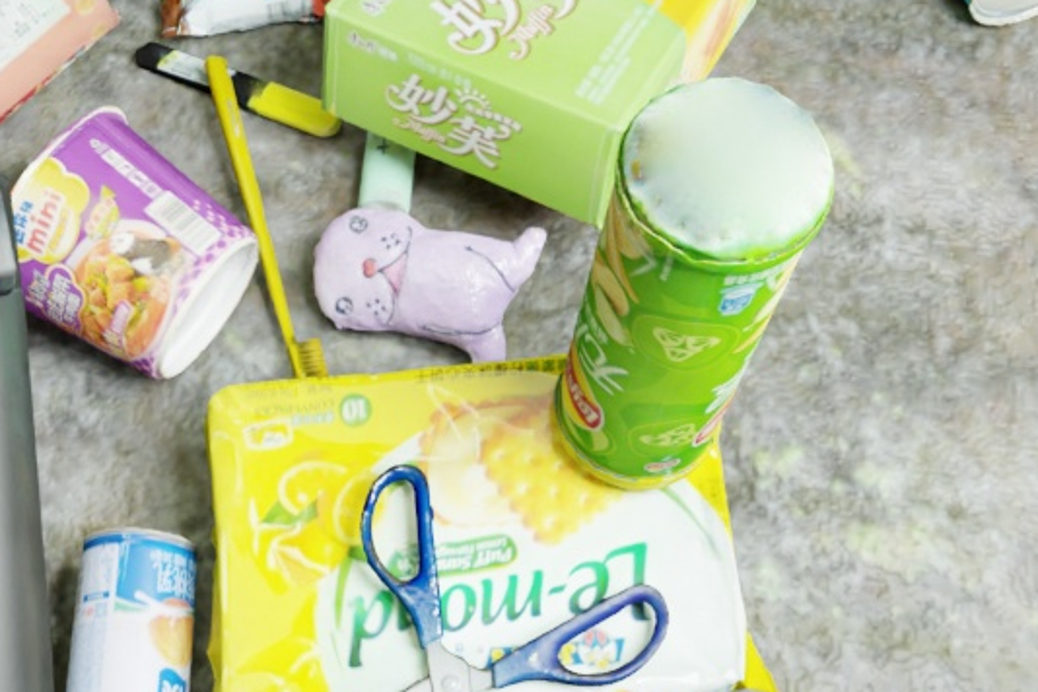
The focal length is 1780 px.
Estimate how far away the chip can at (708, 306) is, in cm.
67.2
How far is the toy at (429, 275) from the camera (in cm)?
86.2
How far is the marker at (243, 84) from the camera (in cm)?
94.4
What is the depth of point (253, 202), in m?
0.887
